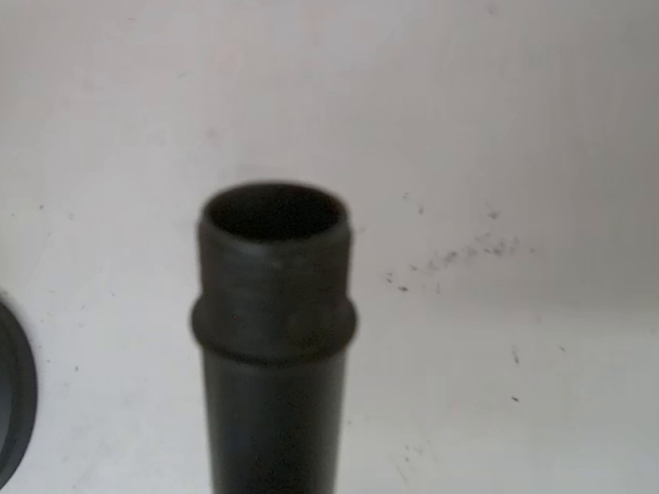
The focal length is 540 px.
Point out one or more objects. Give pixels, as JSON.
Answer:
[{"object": "pole", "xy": [270, 353]}]

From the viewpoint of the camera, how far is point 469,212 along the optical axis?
244 mm

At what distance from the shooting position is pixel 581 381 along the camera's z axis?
226 millimetres

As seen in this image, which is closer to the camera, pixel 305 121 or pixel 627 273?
pixel 627 273

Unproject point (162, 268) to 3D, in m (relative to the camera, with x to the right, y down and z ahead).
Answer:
(-0.085, 0.010, 0.262)

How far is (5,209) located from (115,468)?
0.15 metres

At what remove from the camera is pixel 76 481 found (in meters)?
0.25

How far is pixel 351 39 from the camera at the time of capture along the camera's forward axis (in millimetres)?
266

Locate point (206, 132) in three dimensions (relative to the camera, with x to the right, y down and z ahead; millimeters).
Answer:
(-64, -54, 271)

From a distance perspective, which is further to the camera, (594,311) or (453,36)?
(453,36)

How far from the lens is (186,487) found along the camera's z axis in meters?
0.24

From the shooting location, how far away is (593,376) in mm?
226

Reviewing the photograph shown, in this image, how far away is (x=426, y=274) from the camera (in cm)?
24.2

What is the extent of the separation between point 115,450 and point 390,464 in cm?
13.4

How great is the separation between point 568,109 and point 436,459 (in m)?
0.15

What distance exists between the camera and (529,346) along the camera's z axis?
231 millimetres

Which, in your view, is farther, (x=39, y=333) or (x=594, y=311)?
(x=39, y=333)

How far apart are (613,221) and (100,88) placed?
0.838 feet
